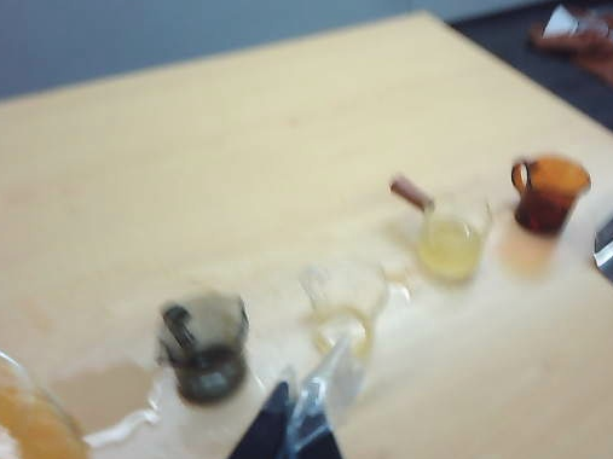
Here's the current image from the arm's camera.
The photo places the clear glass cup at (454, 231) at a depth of 53.5 centimeters.
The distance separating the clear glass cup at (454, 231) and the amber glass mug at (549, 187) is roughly 9.8 centimeters.
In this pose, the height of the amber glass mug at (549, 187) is 5.6 centimeters.
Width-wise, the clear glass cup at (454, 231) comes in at 6.1 centimeters.
